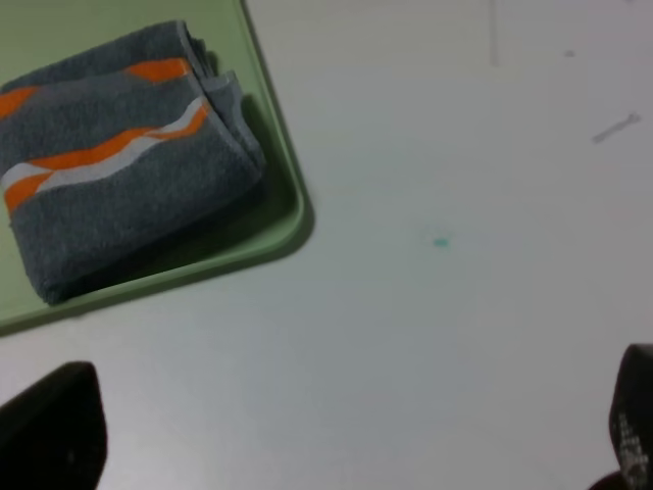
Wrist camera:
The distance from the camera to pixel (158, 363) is 38.3 centimetres.
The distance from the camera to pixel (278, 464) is 34.7 centimetres.
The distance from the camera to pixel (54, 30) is 54.9 centimetres.
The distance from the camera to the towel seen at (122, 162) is 41.3 centimetres.
